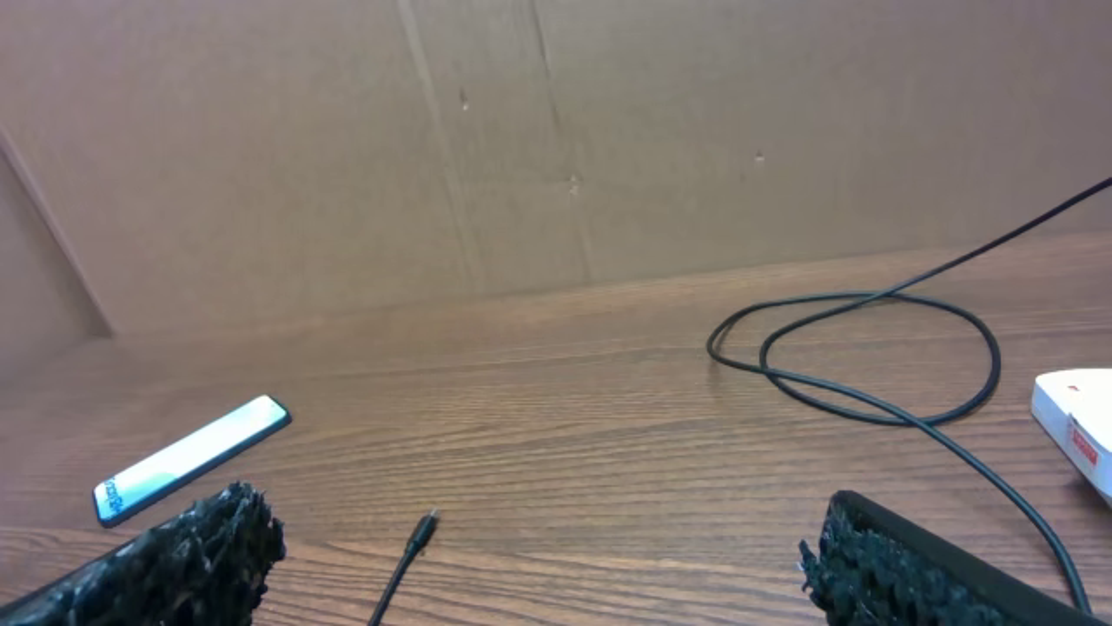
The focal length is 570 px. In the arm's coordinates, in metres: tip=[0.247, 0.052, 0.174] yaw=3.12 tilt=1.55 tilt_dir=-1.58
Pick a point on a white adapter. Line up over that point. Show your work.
White adapter: pixel (1071, 400)
Going straight down, the gripper lands: below the picture
Offset right in the picture ≈ 0.237 m
Offset up in the picture ≈ 0.169 m
Picture right, in the arm's axes = (cos(yaw), sin(yaw)) = (cos(3.12), sin(3.12)) = (-1.000, 0.022)
Picture up, in the arm's axes = (-sin(yaw), cos(yaw)) = (-0.022, -1.000)
Move = offset right × picture right + offset up × picture up = 0.237 × (-1.000, 0.022) + 0.169 × (-0.022, -1.000) = (-0.241, -0.164) m
Goal = tip + move = (0.247, 0.052) + (-0.241, -0.164) = (0.006, -0.112) m
Length of the move = √((-0.241)² + (-0.164)²) = 0.292 m
Lined up before moving (within 0.02 m)? 0.292 ≥ 0.02, so no
